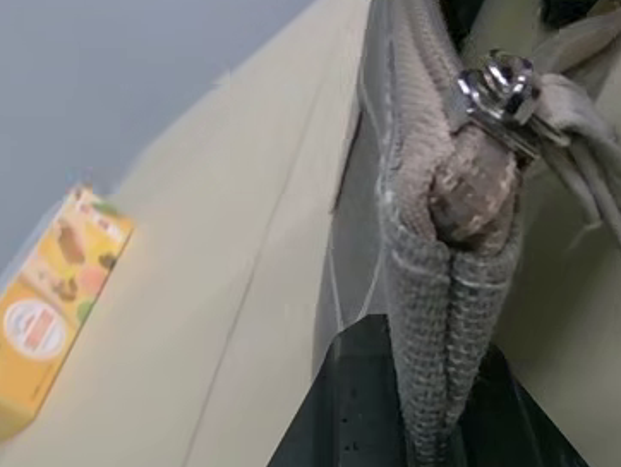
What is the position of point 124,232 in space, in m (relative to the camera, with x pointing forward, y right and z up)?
(0.592, -0.159, 0.000)

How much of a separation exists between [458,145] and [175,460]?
0.235 m

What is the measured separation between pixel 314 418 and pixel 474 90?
37 mm

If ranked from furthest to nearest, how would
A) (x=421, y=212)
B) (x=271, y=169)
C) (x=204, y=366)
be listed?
(x=271, y=169) > (x=204, y=366) > (x=421, y=212)

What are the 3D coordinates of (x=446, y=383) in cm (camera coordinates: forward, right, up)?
(6.5, 1.3, -1.5)

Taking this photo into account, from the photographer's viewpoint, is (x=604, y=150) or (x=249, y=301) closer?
(x=604, y=150)

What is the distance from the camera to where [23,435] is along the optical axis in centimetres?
43.9

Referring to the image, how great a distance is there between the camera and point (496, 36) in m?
0.097

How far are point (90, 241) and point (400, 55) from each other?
512mm

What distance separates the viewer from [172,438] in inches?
11.15

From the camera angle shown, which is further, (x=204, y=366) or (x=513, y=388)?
(x=204, y=366)

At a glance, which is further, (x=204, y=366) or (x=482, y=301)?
(x=204, y=366)

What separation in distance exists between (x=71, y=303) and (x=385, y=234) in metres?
0.486

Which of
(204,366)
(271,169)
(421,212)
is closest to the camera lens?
(421,212)

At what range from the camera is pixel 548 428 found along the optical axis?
0.067 metres

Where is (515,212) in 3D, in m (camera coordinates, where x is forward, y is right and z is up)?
(0.064, 0.020, 0.002)

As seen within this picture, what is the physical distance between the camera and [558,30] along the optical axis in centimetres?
9.6

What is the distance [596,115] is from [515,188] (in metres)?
0.014

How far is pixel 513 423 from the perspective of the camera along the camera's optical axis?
66 millimetres

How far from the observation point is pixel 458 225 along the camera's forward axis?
2.47 inches

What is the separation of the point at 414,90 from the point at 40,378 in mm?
447

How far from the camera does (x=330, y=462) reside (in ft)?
0.212

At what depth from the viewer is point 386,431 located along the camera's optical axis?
6.6 cm
